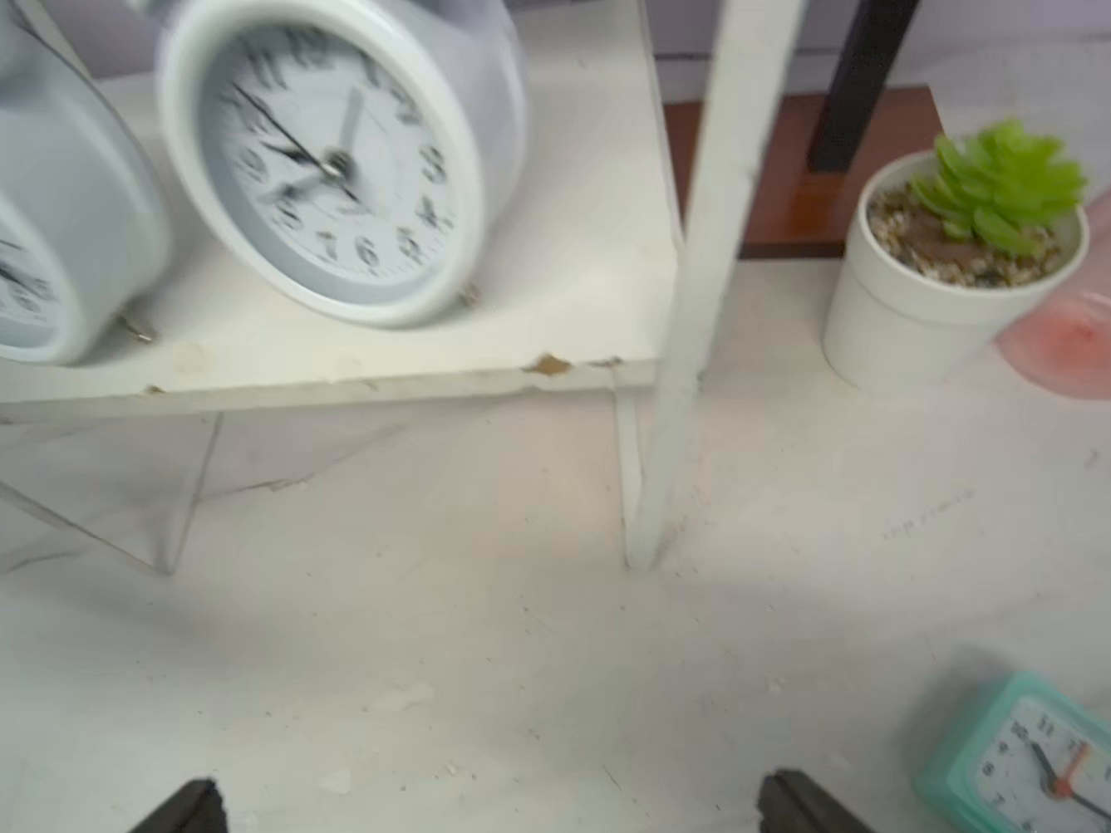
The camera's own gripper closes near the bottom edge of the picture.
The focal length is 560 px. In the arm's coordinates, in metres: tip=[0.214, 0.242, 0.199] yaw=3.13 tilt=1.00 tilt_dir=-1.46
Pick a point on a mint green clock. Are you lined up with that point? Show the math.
Mint green clock: at (1060, 797)
Going straight down, the gripper lands at: (565, 824)
Gap right in the image ≈ 0.189 m
Gap up in the image ≈ 0.010 m
Image right, in the arm's axes = (cos(yaw), sin(yaw)) = (cos(3.13), sin(3.13)) = (-1.000, 0.012)
Image up, in the arm's axes = (-sin(yaw), cos(yaw)) = (-0.012, -1.000)
Move = gap right × image right + gap up × image up = 0.189 × (-1.000, 0.012) + 0.010 × (-0.012, -1.000) = (-0.189, -0.008) m
New position = tip + move = (0.214, 0.242) + (-0.189, -0.008) = (0.025, 0.234) m
Distance to move = √((-0.189)² + (-0.008)²) = 0.189 m
Lined up (within 0.02 m)? 0.189 ≥ 0.02, so no
